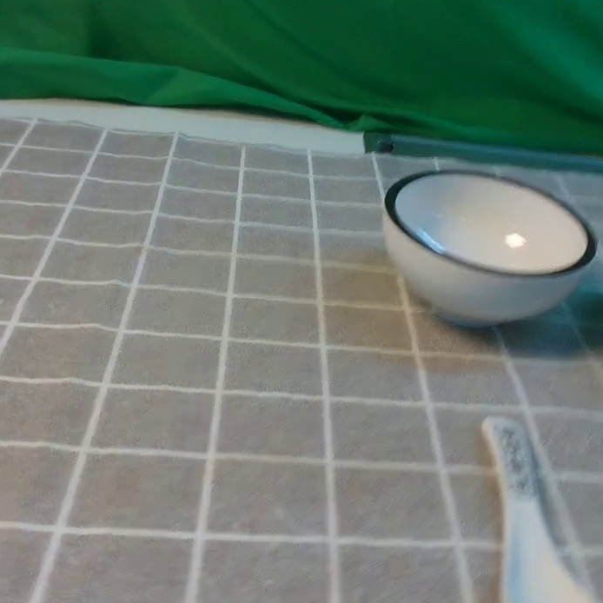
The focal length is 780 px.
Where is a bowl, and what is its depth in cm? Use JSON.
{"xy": [490, 245], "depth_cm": 44.9}
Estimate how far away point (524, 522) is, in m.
0.300
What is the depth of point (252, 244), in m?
0.454
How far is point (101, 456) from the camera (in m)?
0.304
